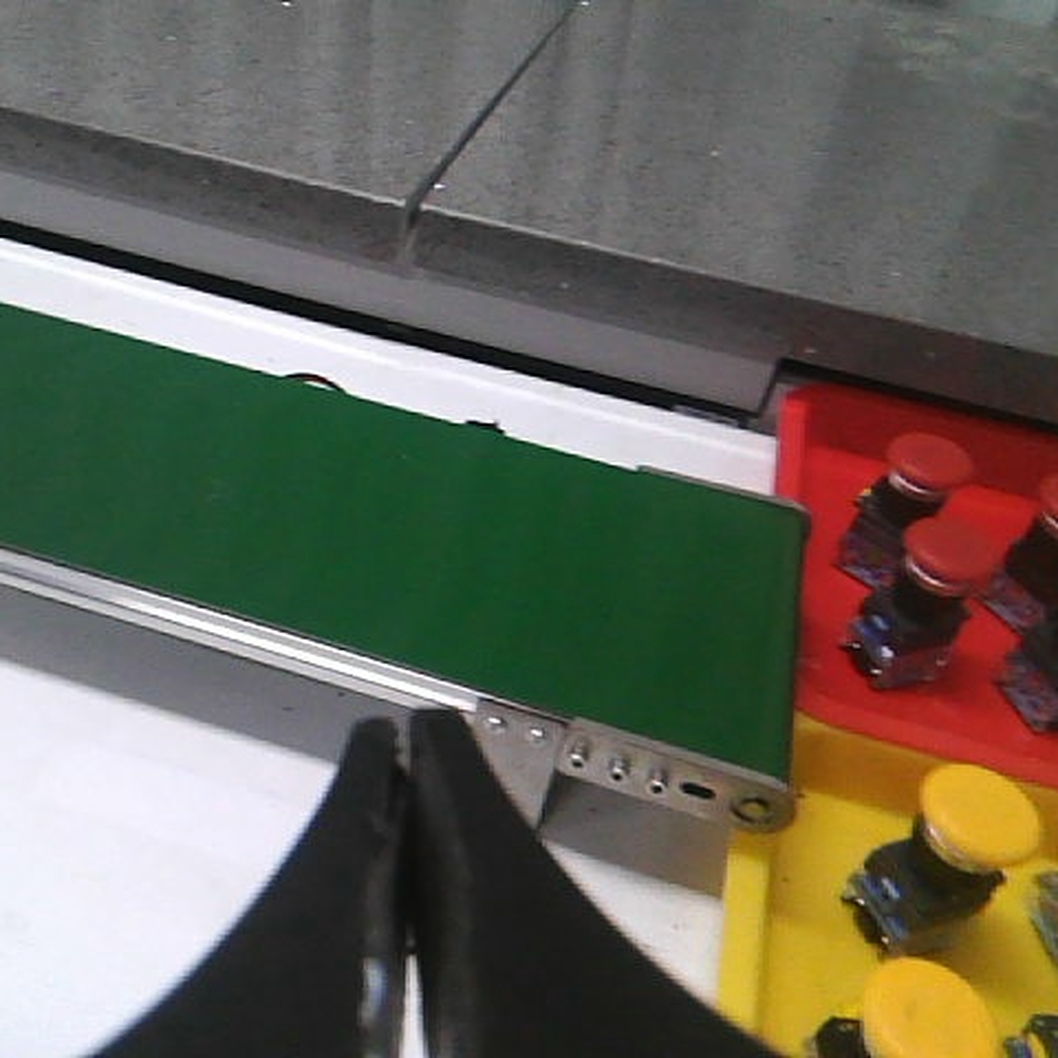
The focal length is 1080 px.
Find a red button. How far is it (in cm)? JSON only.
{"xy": [926, 461], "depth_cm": 50.1}
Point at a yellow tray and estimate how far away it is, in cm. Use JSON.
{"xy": [794, 964], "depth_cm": 39.5}
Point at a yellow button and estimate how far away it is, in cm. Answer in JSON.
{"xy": [981, 816], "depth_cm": 35.7}
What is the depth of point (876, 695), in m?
0.492
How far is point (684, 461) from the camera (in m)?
0.615
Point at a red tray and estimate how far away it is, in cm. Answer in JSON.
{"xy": [834, 430], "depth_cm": 62.4}
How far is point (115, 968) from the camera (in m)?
0.376
